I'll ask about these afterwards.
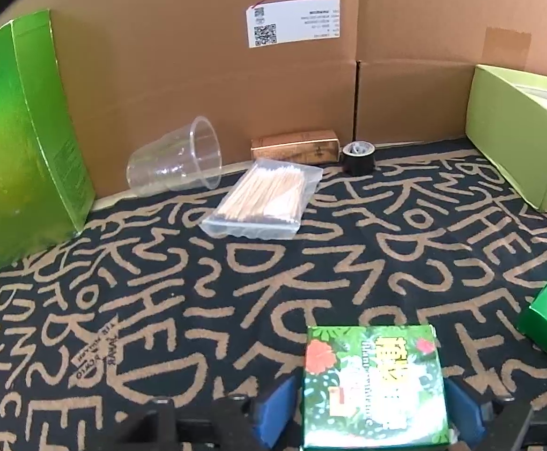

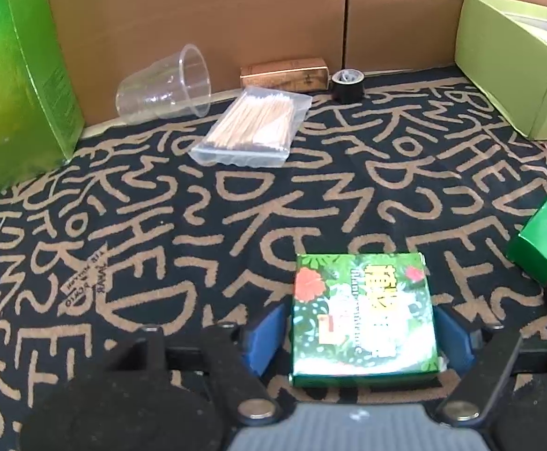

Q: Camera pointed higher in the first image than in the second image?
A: yes
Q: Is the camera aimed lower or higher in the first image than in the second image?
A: higher
